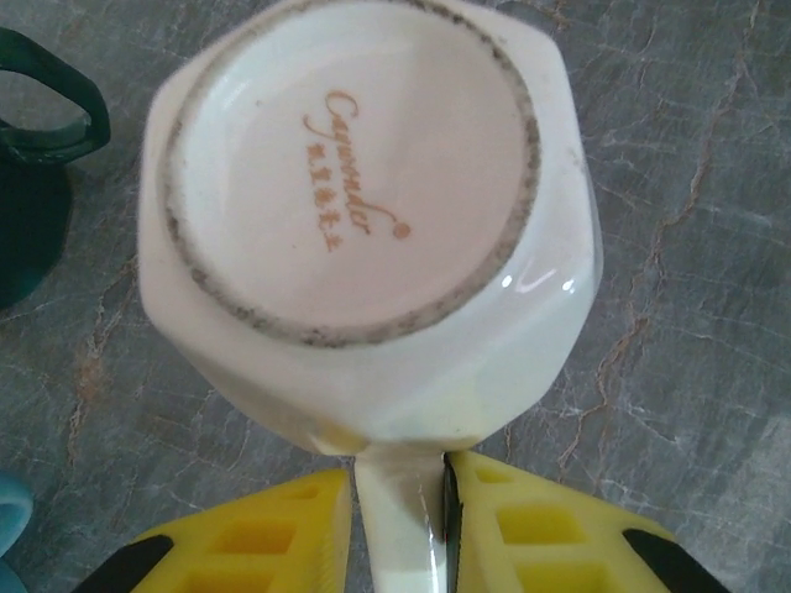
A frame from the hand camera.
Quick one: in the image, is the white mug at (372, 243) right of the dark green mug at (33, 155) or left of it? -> right
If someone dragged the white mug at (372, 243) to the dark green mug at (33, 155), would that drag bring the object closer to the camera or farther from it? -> farther
